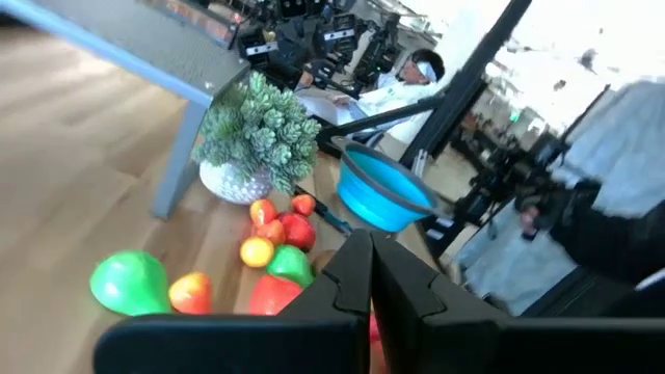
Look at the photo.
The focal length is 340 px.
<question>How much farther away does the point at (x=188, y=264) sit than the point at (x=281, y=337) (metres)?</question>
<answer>0.244 metres.</answer>
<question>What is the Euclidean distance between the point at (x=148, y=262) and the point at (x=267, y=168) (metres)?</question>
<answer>0.178 metres.</answer>
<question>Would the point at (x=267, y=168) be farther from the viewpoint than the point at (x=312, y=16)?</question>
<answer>No.</answer>
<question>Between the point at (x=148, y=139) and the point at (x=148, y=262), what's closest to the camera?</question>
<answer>The point at (x=148, y=262).</answer>
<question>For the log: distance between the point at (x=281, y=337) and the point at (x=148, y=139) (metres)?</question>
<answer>0.421 metres.</answer>
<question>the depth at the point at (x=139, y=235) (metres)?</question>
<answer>0.276 metres.</answer>
